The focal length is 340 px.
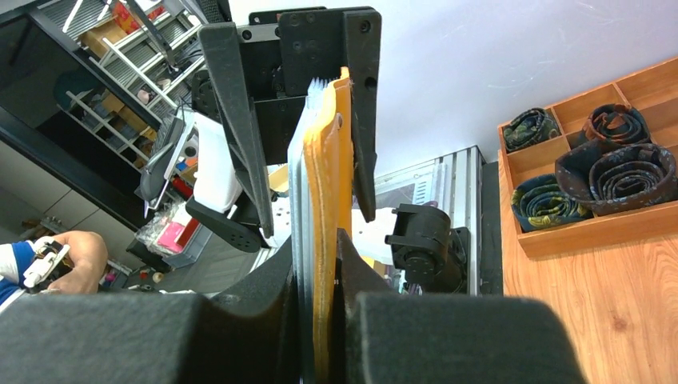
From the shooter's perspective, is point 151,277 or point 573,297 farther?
point 151,277

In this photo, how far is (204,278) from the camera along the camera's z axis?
2994mm

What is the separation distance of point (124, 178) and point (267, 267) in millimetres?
4570

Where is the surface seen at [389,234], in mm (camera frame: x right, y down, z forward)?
(69, 57, 439)

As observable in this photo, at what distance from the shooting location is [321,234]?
0.281 feet

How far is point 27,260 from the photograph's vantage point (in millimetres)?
796

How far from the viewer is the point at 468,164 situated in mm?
675

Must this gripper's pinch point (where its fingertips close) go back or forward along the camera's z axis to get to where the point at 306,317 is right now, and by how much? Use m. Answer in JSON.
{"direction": "back", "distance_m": 0.061}

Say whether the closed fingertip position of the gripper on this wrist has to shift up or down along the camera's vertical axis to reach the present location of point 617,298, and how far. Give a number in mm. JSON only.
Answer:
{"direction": "down", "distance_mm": 100}

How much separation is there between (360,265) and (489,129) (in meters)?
0.645

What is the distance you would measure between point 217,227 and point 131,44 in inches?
166.69

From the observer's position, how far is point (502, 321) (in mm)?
32

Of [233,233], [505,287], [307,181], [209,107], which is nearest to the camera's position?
[307,181]

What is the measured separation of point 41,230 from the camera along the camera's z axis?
368.8cm

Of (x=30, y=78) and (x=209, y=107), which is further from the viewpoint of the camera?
(x=30, y=78)

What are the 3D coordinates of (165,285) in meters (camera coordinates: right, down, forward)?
(-1.719, 0.959, 3.444)

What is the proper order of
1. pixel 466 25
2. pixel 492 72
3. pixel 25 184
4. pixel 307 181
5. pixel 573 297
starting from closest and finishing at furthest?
1. pixel 307 181
2. pixel 573 297
3. pixel 466 25
4. pixel 492 72
5. pixel 25 184

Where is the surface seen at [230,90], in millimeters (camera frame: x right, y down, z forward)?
(-58, -56, 191)

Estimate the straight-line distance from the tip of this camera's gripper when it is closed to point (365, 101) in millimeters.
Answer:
95

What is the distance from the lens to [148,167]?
55.5 centimetres

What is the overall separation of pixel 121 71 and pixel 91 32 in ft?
1.423

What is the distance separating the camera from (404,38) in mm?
583

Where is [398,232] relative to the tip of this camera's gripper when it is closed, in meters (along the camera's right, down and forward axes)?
(0.086, 0.035, 0.293)

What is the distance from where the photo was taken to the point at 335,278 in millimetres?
97

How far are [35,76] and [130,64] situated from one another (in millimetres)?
937

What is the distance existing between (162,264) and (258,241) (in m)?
3.692

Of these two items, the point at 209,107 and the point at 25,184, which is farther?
the point at 25,184
